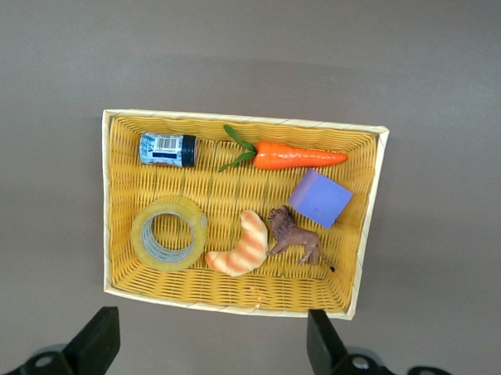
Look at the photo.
If the tape were slid straight toward the carrot, would it move left or right across the image?
Right.
If you average the pixel positions of the tape and the adjacent croissant, is the result to the left or right of the tape?
Right.
